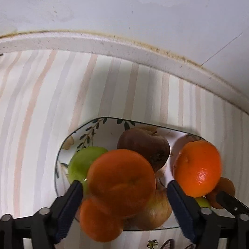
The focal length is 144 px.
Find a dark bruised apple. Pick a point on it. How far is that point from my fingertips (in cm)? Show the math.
Where the fingertips would meet: pixel (124, 181), depth ≈ 13.1 cm
Dark bruised apple: pixel (144, 149), depth ≈ 15.2 cm
Forward = object depth - fingertip depth = 15.2 - 13.1 = 2.1 cm
Right of the fingertips ≈ 2.1 cm
Down from the fingertips ≈ -3.0 cm
Straight-line distance = √(forward² + right² + down²) = √(2.1² + 2.1² + (-3.0)²) = 4.2 cm
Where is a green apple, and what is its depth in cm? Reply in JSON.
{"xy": [82, 162], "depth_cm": 15.4}
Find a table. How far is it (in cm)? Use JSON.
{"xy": [13, 116], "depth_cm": 18.3}
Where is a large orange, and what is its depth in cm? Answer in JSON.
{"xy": [120, 181], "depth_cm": 10.8}
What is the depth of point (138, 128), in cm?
20.0
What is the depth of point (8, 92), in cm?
18.3
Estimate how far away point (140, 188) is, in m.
0.112
